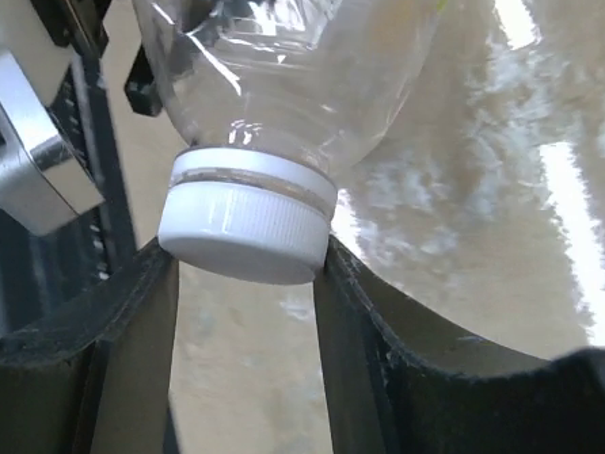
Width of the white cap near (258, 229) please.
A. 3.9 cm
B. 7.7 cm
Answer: A.
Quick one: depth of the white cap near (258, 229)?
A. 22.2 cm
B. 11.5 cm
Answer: B.
